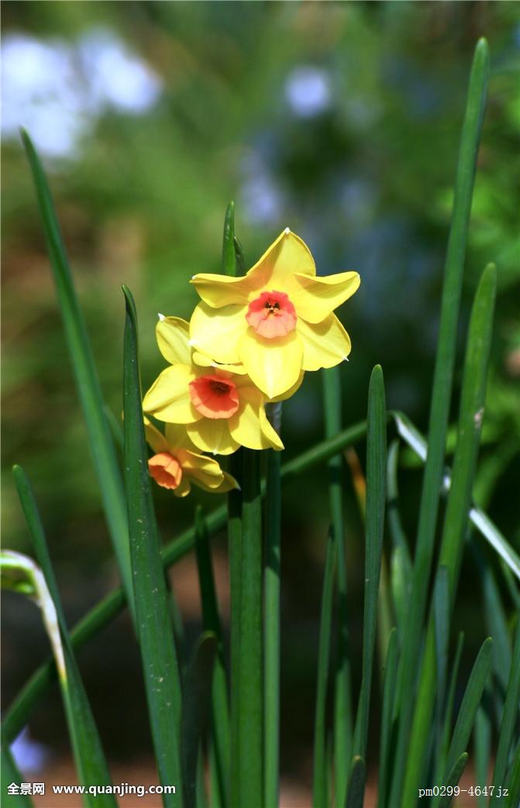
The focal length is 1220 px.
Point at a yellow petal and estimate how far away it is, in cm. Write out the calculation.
Position in the image: (271, 361)
Endpoints: (243, 335), (295, 382)
Span in the image = √((295 - 243)² + (382 - 335)²) = 70 px
True span ≈ 1.9 cm
Depth = focal length · true span / span in the image = 1220 · 1.9 / 70 = 33.1 cm
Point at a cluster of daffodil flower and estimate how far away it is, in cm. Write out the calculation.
Position in the image: (239, 361)
Endpoints: (155, 478), (312, 260)
Span in the image = √((312 - 155)² + (478 - 260)²) = 269 px
True span ≈ 7.3 cm
Depth = focal length · true span / span in the image = 1220 · 7.3 / 269 = 33.1 cm
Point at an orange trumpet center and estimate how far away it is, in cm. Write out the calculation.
Position in the image: (271, 314)
Endpoints: (248, 308), (295, 321)
Span in the image = √((295 - 248)² + (321 - 308)²) = 49 px
True span ≈ 1.3 cm
Depth = focal length · true span / span in the image = 1220 · 1.3 / 49 = 32.4 cm
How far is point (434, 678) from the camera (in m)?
0.376
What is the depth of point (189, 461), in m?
0.344
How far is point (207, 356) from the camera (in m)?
0.325
